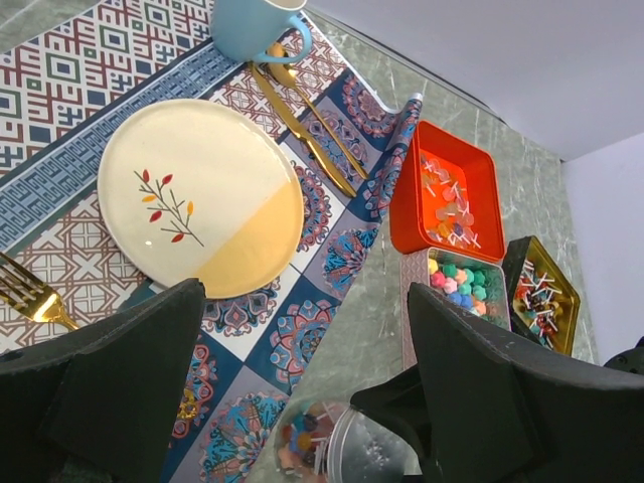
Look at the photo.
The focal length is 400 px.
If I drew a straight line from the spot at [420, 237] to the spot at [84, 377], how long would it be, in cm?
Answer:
46.7
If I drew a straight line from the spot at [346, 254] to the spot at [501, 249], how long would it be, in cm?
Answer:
26.8
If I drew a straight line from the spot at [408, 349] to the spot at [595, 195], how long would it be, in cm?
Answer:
70.8
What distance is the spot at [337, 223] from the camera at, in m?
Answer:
0.493
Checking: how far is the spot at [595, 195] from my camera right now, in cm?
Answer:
90.3
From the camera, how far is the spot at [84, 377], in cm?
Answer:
7.5
